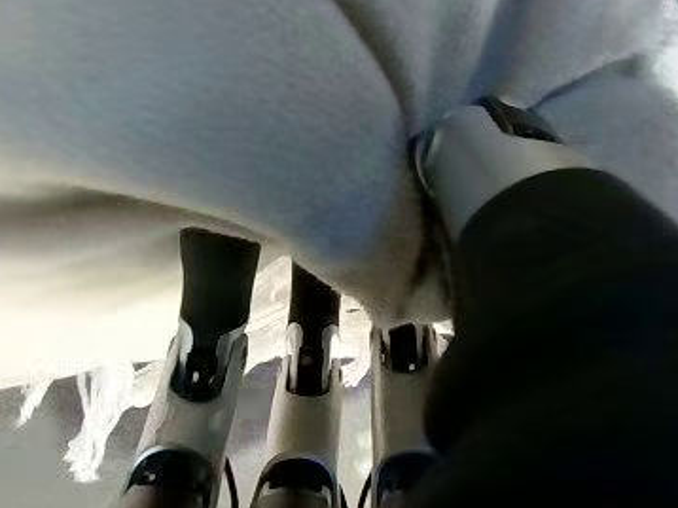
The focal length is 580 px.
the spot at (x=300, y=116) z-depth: 3.2 in
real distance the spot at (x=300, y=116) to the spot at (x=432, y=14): 1.1 in
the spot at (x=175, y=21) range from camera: 2.9 in
